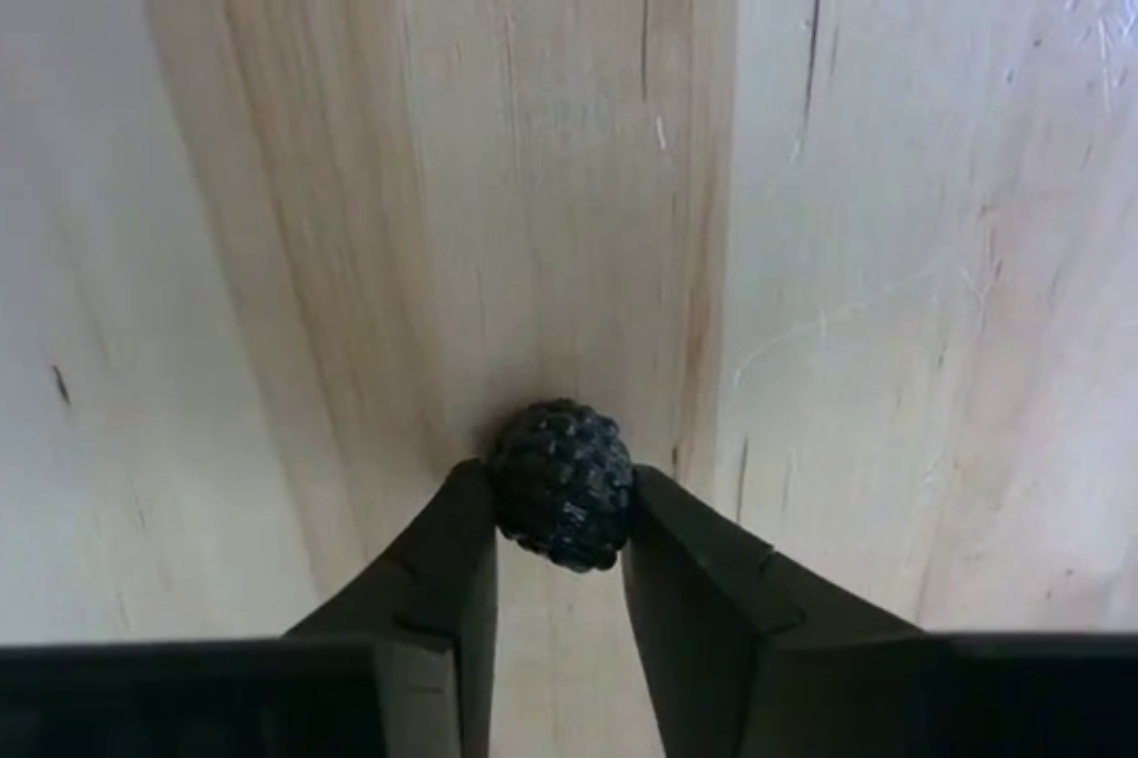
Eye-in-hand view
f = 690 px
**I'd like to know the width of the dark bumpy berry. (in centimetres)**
2.1 cm

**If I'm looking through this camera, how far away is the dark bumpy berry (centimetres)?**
9.4 cm

